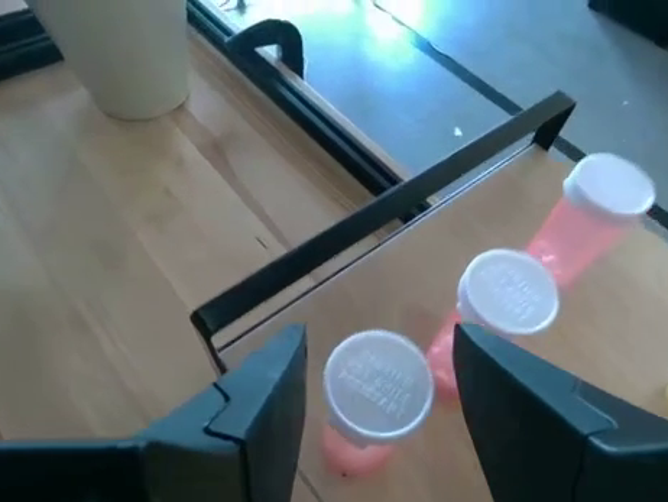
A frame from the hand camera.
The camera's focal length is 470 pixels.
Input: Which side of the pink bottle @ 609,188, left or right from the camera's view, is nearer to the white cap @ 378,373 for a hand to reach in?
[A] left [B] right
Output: [A] left
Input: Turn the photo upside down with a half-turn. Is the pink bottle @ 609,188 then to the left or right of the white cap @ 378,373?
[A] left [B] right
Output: [A] left
